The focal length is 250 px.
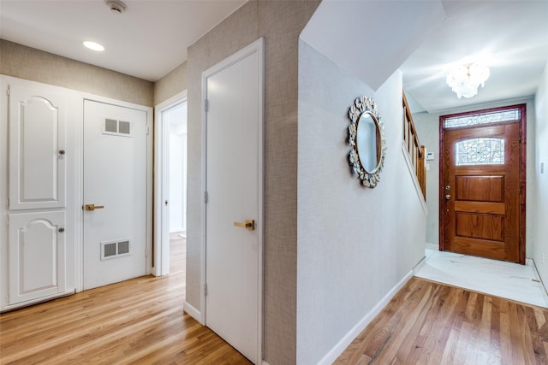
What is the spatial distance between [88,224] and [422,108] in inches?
204

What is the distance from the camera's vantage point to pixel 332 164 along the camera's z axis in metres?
1.64

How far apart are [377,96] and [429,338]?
2026 millimetres

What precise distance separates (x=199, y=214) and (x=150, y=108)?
1804mm

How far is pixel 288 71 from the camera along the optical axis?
55.4 inches

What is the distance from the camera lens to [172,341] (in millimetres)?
1841

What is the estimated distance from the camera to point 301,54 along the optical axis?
139 cm

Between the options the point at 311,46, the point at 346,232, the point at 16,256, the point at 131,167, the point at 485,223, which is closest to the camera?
the point at 311,46

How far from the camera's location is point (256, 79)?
159cm

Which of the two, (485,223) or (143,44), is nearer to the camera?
(143,44)

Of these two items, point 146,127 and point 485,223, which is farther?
point 485,223

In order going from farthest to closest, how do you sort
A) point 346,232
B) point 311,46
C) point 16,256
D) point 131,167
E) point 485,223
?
point 485,223 > point 131,167 > point 16,256 > point 346,232 > point 311,46

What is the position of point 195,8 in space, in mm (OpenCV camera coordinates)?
(-564, -1252, 1789)

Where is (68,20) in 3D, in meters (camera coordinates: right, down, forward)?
(-1.63, -1.28, 1.96)

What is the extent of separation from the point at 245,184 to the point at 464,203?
14.1 ft

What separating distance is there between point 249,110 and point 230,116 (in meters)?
0.22

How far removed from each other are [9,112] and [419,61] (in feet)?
13.1

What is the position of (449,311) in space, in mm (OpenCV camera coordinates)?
(1614, 1192, 2289)

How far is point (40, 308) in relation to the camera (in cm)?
232

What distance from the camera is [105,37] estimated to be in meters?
2.18

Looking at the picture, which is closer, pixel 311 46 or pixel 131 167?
pixel 311 46

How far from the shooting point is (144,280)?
116 inches

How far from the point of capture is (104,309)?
7.55 ft
